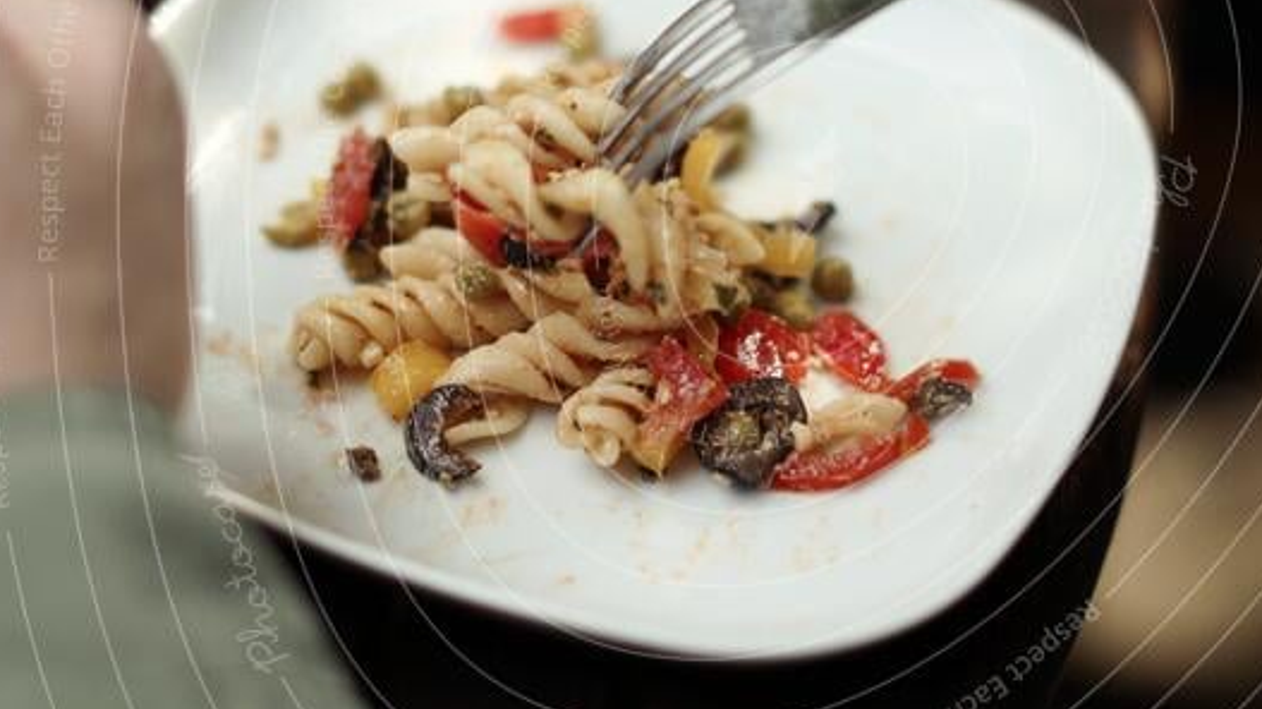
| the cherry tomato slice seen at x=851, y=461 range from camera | 47cm. |
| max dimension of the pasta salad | 12cm. |
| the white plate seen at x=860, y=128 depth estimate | 52cm. |
